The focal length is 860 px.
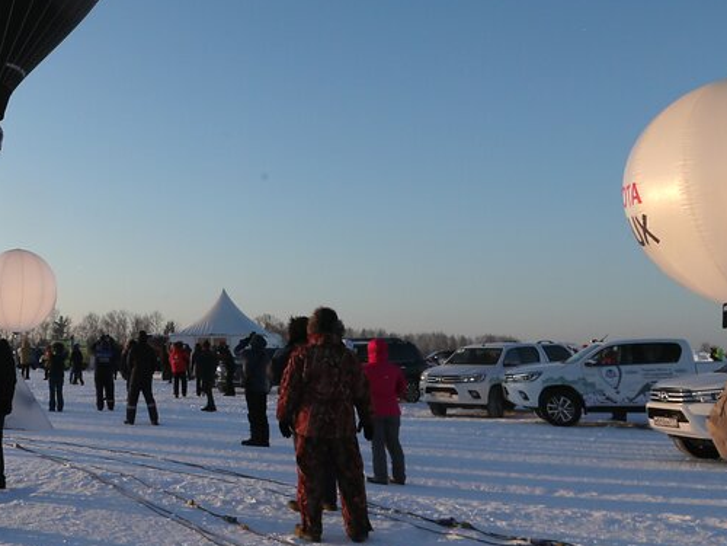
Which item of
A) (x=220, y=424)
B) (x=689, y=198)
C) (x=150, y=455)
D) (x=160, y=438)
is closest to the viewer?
(x=689, y=198)

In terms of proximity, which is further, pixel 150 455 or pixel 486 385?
pixel 486 385

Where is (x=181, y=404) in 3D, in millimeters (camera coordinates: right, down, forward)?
(-4974, 3541, 23039)

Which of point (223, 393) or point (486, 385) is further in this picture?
point (223, 393)

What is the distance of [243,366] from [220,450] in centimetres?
176

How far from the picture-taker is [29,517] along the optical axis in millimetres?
7012

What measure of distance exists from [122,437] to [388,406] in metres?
6.11

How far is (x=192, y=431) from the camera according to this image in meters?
15.0

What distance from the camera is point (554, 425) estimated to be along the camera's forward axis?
18.0 m

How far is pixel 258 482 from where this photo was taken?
30.4 ft

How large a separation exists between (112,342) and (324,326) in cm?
1471

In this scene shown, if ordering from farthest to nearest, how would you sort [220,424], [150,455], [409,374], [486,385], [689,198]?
1. [409,374]
2. [486,385]
3. [220,424]
4. [150,455]
5. [689,198]

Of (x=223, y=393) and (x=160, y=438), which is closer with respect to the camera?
(x=160, y=438)

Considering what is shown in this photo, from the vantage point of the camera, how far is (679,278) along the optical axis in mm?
8091

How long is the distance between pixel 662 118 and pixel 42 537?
6.34 m

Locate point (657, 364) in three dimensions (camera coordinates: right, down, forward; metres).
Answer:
(5.41, 1.69, 18.10)

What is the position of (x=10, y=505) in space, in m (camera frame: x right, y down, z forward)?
(-3.18, 2.11, 7.47)

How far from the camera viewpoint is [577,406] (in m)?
18.0

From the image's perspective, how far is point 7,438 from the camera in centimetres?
1264

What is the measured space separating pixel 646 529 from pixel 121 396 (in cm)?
2378

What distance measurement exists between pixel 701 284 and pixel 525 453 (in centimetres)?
591

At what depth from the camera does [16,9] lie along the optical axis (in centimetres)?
1317

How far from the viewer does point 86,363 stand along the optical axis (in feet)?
161
